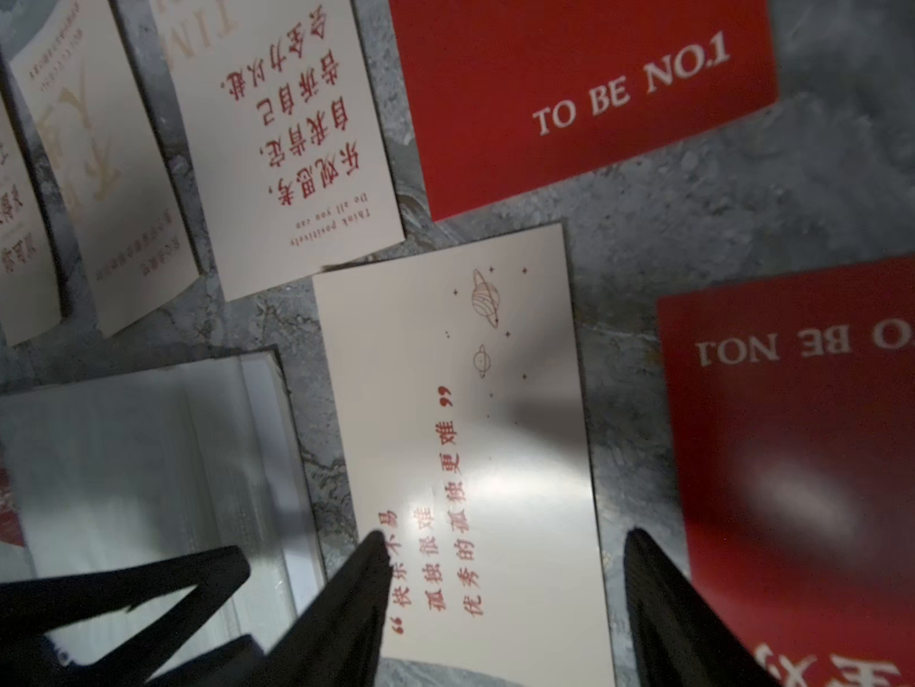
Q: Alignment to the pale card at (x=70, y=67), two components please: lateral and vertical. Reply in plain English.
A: You'd go 0.219 meters left and 0.114 meters up.
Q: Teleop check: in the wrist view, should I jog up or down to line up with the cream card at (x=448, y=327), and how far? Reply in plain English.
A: Shift 0.033 meters up to line up.
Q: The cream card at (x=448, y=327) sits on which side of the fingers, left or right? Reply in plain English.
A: Left!
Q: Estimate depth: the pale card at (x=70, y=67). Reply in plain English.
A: Somewhere near 0.189 meters.
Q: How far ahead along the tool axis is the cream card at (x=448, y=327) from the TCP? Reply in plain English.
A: 0.053 meters from the fingertips.
